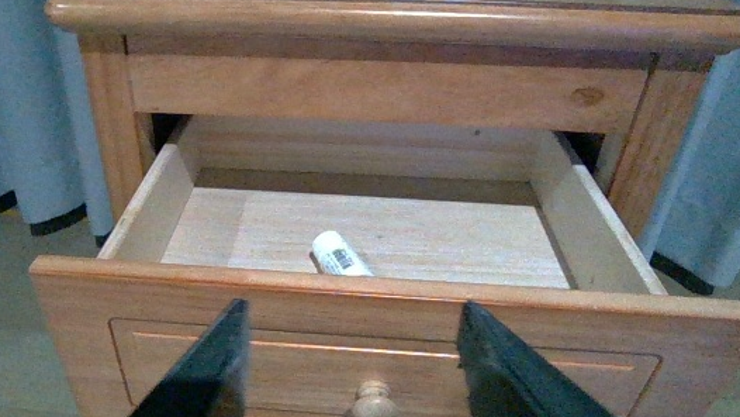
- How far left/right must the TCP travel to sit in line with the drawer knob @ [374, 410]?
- right by 32 millimeters
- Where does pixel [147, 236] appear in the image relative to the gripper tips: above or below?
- above
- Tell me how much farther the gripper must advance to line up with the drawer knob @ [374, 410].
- 134 millimeters
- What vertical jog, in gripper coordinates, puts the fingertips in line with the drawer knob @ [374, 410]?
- down by 185 millimeters
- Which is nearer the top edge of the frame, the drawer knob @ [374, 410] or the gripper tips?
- the gripper tips
